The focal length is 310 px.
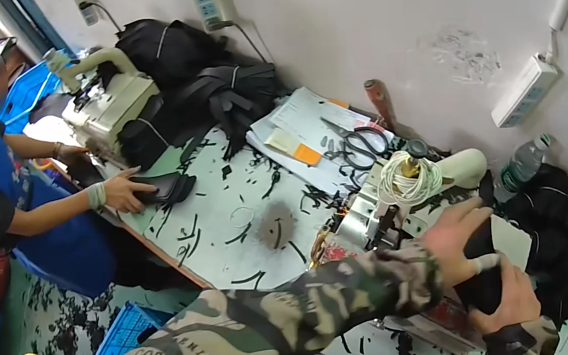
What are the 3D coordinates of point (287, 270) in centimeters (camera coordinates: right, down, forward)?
(0.8, 19.1, 61.6)

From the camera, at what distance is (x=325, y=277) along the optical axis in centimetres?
35.2

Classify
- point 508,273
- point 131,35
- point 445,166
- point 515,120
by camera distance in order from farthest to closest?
point 131,35 → point 515,120 → point 445,166 → point 508,273

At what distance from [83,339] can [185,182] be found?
4.712ft

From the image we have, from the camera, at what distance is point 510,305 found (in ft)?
0.904

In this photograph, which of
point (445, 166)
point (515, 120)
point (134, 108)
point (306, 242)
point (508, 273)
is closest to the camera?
point (508, 273)

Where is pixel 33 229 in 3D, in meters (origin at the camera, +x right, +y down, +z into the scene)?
(-0.685, 0.119, 0.630)

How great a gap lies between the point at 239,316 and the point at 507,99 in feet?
1.798

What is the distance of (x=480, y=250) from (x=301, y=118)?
0.540 meters

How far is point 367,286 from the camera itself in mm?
313

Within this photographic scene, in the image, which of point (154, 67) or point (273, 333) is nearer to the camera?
point (273, 333)

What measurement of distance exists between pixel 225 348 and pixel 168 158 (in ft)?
2.272

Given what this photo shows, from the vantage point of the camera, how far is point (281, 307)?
295mm

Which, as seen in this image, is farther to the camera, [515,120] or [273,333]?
[515,120]

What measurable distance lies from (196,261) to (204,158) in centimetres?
28.0

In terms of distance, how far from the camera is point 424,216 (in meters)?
0.482

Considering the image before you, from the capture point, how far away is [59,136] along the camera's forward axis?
38.28 inches

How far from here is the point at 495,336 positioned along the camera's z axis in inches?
10.68

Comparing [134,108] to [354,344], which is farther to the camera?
[134,108]

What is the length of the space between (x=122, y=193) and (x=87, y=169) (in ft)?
0.740

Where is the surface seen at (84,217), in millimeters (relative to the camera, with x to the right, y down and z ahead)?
(-637, 113, 833)

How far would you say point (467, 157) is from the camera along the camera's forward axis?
408mm

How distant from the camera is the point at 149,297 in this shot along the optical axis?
1.438 m
